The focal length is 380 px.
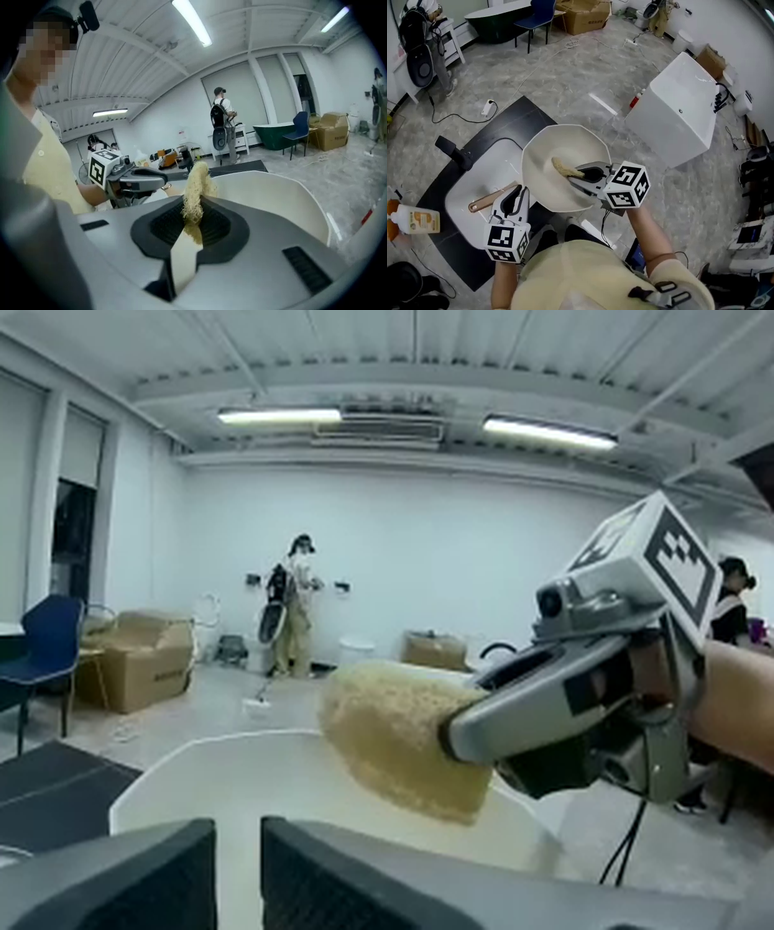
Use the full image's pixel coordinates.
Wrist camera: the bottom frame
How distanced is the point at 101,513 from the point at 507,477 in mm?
4564

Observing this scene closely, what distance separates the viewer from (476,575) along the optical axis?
4651 millimetres

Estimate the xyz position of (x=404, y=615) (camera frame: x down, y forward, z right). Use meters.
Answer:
(-0.045, 4.641, 0.208)

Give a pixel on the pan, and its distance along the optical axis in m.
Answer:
(266,785), 0.349 m

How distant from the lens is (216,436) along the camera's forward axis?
4372 millimetres

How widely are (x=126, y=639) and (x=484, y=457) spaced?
405.4cm

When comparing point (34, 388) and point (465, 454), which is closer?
point (34, 388)

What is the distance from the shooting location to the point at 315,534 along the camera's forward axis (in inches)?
179.60

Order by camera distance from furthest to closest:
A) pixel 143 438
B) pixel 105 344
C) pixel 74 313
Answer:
pixel 143 438, pixel 105 344, pixel 74 313

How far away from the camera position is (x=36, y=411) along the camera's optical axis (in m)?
2.166

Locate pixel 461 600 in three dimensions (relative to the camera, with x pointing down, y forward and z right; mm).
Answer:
(-218, 4656, 848)

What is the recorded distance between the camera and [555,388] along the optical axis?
3090 mm

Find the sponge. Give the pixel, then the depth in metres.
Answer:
[407,741], 0.198 metres

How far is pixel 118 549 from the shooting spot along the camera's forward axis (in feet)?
10.919

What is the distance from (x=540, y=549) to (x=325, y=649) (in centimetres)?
275.4

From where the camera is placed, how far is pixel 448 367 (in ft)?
10.000

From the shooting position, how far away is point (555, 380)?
3.097 metres

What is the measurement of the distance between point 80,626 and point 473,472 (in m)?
4.322

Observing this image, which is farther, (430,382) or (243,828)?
(430,382)
